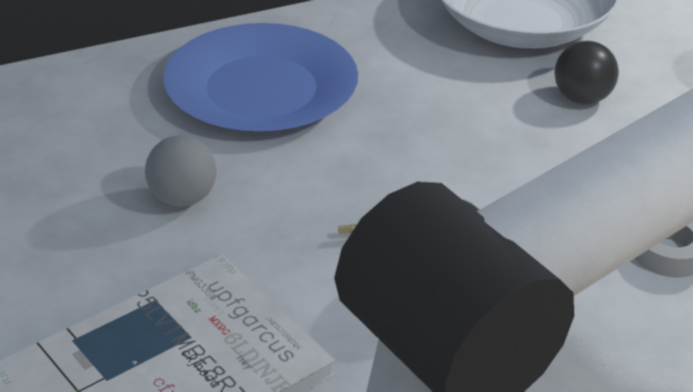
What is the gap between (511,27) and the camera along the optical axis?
126.0 centimetres

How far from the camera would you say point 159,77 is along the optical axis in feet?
3.894

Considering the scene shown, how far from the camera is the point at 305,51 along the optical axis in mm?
1207

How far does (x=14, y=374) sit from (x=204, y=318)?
5.36 inches

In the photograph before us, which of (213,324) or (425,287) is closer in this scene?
(425,287)

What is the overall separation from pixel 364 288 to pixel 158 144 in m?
0.609

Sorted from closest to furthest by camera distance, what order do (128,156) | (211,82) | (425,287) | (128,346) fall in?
1. (425,287)
2. (128,346)
3. (128,156)
4. (211,82)

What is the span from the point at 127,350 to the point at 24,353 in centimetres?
7.0

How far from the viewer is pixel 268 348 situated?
2.957ft

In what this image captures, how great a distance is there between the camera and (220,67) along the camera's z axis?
1194 mm

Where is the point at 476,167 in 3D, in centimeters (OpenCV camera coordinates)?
(10.9, -2.4, 109.2)

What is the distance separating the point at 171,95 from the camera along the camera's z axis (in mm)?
1134

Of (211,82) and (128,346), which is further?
(211,82)

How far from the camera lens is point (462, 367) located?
0.412 m

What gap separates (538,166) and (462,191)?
75 millimetres

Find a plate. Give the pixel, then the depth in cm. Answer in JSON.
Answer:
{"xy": [261, 77], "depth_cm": 118.3}

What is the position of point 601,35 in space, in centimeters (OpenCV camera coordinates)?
(24.7, -15.6, 126.0)

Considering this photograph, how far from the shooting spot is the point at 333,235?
1.019 m
